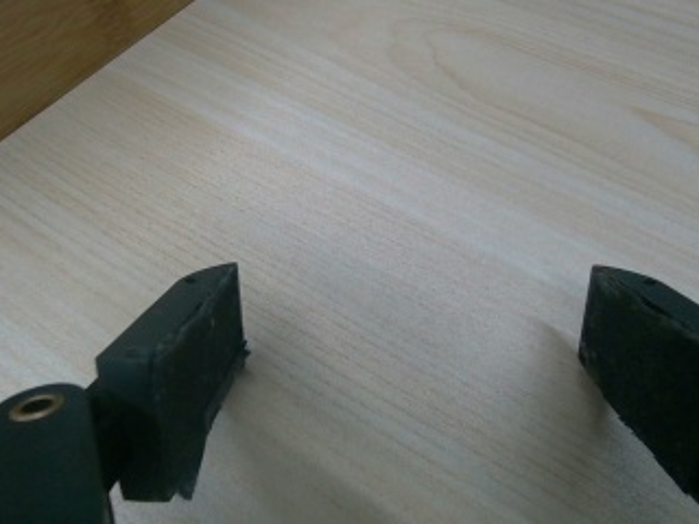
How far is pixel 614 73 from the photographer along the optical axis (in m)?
0.15

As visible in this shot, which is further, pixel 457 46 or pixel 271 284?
pixel 457 46

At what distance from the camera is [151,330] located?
66mm

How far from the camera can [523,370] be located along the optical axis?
0.10m

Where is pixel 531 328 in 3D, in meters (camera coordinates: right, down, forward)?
(0.041, 0.015, 0.105)

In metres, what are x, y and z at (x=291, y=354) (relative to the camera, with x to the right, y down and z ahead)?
(-0.012, 0.020, 0.105)

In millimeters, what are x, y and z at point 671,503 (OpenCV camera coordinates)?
(61, 46, 87)

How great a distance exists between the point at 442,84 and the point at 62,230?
11.5 centimetres

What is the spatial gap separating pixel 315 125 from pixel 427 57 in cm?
4.6

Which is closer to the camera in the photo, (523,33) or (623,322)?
(623,322)

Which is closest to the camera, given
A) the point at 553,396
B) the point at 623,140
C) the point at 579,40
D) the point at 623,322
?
the point at 623,322

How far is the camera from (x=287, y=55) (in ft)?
0.51

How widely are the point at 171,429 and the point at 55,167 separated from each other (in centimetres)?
10.4

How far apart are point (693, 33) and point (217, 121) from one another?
16.0 cm

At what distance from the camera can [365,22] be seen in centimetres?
16.3

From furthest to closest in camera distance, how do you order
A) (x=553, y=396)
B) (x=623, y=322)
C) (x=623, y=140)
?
(x=623, y=140) > (x=553, y=396) > (x=623, y=322)

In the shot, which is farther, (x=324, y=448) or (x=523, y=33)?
(x=523, y=33)

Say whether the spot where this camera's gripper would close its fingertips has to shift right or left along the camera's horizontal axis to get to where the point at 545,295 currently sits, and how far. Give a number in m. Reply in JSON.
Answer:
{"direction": "right", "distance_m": 0.032}

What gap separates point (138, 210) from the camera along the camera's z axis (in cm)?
12.6

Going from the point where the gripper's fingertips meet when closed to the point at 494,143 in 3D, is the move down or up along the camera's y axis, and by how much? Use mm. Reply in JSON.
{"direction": "up", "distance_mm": 40}

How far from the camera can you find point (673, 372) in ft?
0.21

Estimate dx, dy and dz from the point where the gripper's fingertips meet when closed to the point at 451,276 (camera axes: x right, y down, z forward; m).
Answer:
(0.010, -0.003, 0.001)

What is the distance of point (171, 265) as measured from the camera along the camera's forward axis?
0.12 meters

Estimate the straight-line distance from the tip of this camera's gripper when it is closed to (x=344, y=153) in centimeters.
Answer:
4.5

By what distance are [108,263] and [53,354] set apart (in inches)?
0.95

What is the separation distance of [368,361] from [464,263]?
34 mm

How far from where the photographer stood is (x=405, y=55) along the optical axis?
154 millimetres
